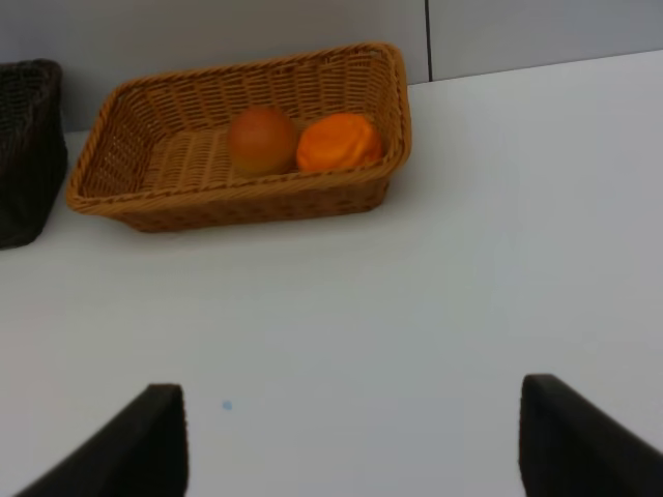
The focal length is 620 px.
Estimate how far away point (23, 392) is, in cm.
46.9
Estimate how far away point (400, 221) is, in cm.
53.1
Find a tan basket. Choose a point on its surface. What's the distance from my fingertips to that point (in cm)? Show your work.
Where the fingertips would meet: at (355, 413), depth ≈ 12.0 cm
Tan basket: at (239, 201), depth ≈ 51.0 cm
Forward = object depth - fingertip depth = 51.0 - 12.0 = 39.0 cm
Right of the fingertips ≈ -8.0 cm
Down from the fingertips ≈ -7.3 cm
Distance = sqrt(forward^2 + right^2 + down^2) = sqrt(39.0^2 + (-8.0)^2 + (-7.3)^2) = 40.5 cm
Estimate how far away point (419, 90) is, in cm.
65.5
